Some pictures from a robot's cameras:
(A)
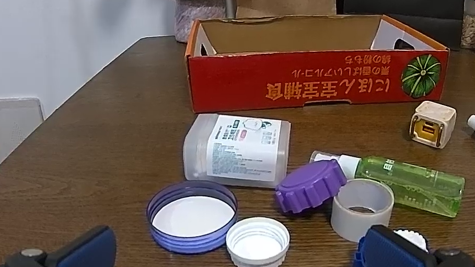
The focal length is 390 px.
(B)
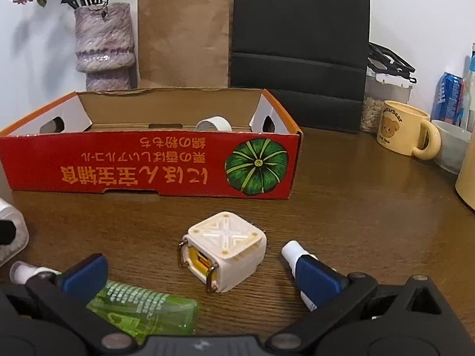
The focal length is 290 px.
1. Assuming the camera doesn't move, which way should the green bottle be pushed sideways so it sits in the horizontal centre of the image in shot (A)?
left
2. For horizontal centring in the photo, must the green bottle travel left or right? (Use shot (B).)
right
